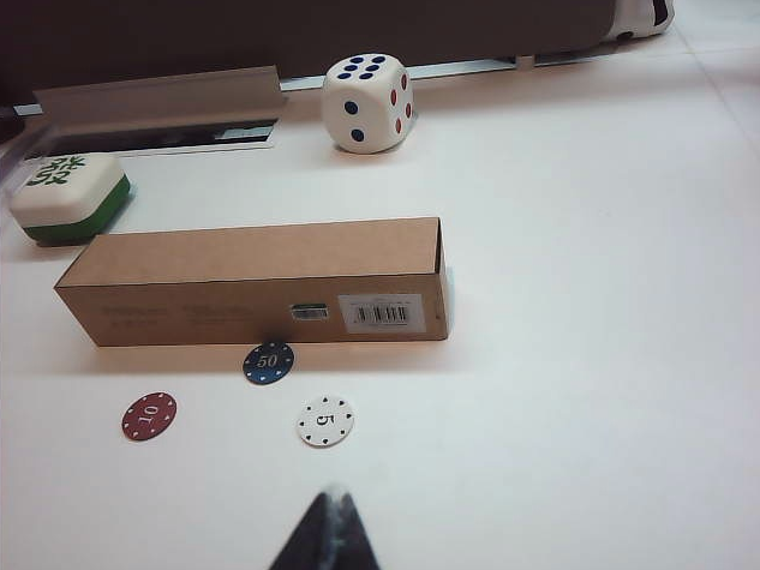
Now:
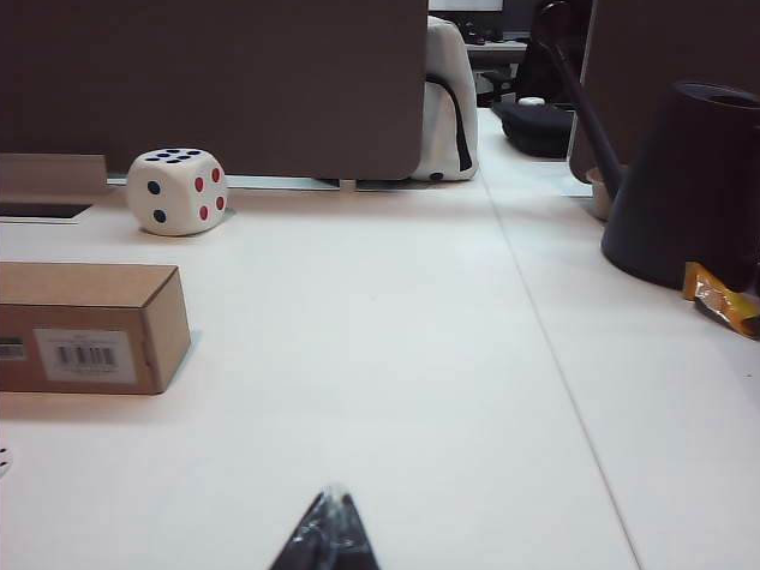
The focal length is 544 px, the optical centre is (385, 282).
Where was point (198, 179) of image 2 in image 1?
[393, 92]
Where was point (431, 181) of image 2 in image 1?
[618, 42]
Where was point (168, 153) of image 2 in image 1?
[354, 63]
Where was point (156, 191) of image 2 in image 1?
[353, 111]
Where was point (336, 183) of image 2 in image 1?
[514, 60]
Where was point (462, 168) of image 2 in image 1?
[657, 22]
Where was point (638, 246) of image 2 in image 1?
out of view
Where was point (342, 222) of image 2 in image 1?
[536, 114]
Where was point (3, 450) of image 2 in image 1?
[341, 403]
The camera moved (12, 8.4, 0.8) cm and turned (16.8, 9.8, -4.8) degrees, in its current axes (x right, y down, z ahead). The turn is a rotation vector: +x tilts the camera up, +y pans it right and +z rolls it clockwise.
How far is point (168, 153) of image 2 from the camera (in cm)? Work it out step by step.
In image 1: (354, 63)
Lens distortion: small
Without the rotation = (354, 63) rotated by (-16.8, -9.8, 4.8) degrees = (275, 225)
Shift in x = 275 - 168 = 107 px
Pixels from centre = 275 - 385 = -110 px
Depth = (focal length · move right - pixels from centre · move ahead) / shift = (544 · 12 - (-110) · 0.8) / 107 = (6528 - (-88)) / 107 = 6616 / 107 = 61.8 cm
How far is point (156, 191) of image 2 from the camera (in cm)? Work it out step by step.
In image 1: (353, 111)
Lens distortion: small
Without the rotation = (353, 111) rotated by (-16.8, -9.8, 4.8) degrees = (269, 268)
Shift in x = 269 - 156 = 113 px
Pixels from centre = 269 - 385 = -116 px
Depth = (focal length · move right - pixels from centre · move ahead) / shift = (544 · 12 - (-116) · 0.8) / 113 = (6528 - (-92.8)) / 113 = 6620.8 / 113 = 58.6 cm
